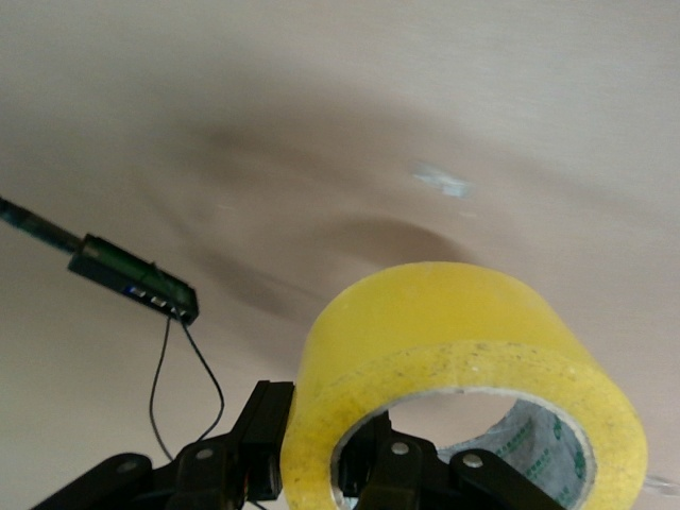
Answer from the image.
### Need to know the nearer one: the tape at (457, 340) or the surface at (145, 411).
the tape at (457, 340)

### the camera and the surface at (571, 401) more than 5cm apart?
yes

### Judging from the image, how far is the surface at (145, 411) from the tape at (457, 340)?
25.2cm

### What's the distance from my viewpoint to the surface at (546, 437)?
13.5cm

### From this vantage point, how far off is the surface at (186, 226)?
21.8cm

